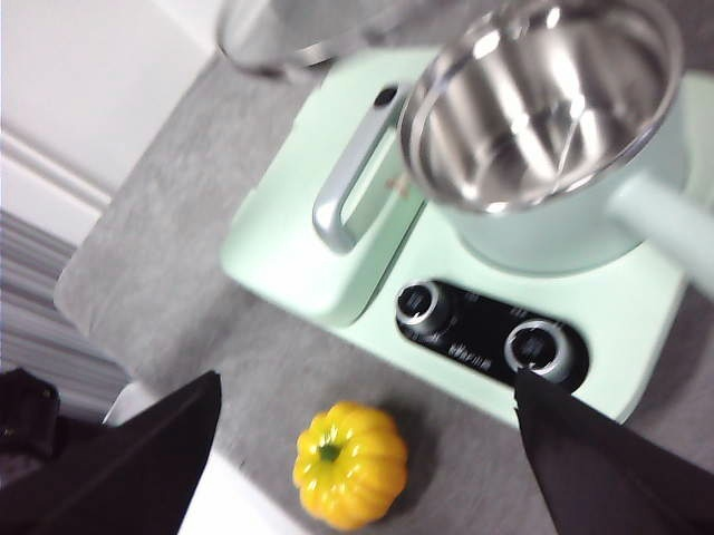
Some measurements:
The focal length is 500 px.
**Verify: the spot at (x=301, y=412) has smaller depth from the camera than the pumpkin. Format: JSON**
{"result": false}

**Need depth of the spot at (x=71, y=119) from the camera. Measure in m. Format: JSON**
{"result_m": 1.310}

